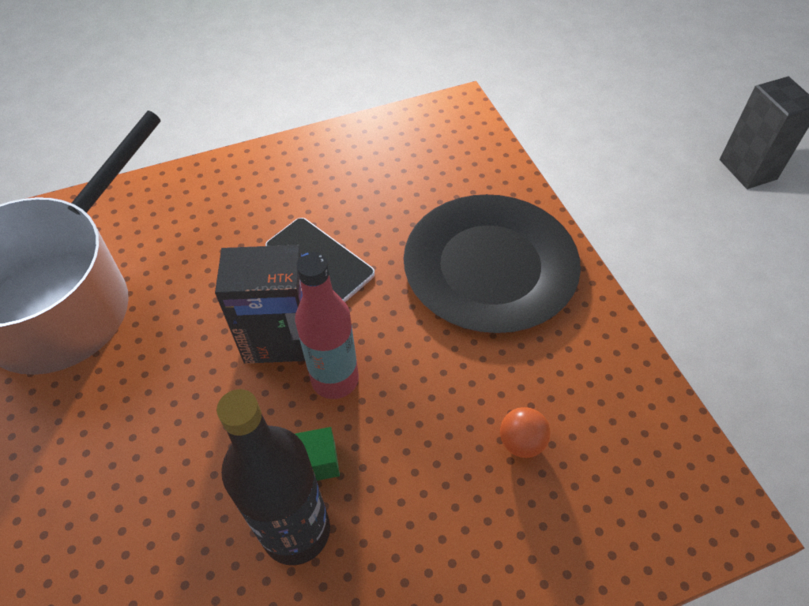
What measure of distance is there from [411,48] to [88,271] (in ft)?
5.694

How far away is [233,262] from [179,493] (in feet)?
0.885

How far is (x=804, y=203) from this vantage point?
1878mm

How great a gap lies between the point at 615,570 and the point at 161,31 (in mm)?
2312

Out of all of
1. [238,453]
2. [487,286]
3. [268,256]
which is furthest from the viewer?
[487,286]

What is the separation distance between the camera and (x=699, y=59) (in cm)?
224.5

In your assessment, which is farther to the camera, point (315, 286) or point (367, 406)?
point (367, 406)

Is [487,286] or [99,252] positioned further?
[487,286]

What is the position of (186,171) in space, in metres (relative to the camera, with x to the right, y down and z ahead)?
(-0.340, -0.206, 1.077)

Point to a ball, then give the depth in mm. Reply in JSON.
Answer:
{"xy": [524, 432], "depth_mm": 760}

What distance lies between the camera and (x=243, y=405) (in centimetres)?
51.0

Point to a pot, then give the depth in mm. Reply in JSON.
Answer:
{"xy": [54, 266], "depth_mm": 967}

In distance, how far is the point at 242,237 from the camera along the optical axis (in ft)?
3.272

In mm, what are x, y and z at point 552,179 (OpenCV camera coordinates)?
(418, -349, 1944)

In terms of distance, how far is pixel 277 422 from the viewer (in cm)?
83.0

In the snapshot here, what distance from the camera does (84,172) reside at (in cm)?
198.8

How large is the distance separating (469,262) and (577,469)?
32.0cm

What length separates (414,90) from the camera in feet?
7.141

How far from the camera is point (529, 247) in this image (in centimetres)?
97.4
